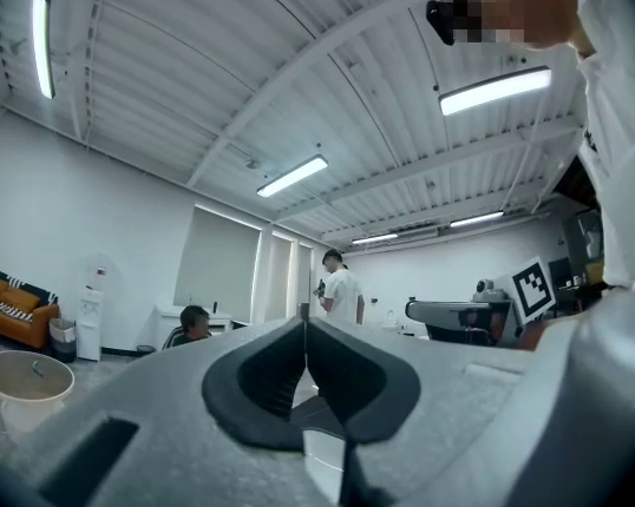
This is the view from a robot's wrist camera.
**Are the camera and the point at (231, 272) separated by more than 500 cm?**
no

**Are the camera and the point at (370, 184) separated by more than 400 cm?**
no

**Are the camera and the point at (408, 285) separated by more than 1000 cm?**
no

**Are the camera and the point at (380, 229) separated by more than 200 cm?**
yes

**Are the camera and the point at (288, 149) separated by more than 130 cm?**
yes

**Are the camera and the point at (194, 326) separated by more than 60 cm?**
yes

